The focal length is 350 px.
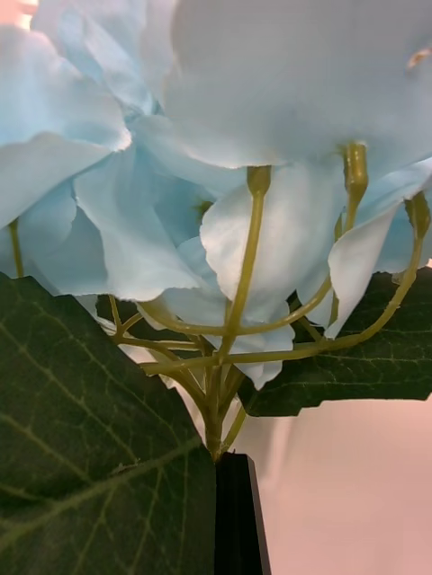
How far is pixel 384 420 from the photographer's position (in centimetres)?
34.4

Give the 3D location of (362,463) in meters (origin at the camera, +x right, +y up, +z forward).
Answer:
(0.146, -0.174, 0.345)

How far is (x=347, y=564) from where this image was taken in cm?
34.4

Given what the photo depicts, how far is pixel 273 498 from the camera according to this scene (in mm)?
351

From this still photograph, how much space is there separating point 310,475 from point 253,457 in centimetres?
5.8

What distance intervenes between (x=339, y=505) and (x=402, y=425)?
10.1 centimetres

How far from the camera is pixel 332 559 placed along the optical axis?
346 mm

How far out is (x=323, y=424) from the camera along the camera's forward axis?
34.9cm

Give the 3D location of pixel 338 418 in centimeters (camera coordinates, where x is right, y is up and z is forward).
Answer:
(12.4, -13.0, 34.8)

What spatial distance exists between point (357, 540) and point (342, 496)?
0.045 m

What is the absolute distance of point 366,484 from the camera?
344 mm

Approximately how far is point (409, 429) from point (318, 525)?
0.132 metres

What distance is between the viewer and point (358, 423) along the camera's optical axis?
346 mm

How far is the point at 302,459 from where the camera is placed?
1.148ft

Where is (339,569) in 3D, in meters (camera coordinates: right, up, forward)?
(0.124, -0.279, 0.345)

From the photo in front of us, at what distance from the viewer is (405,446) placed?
34.2 centimetres
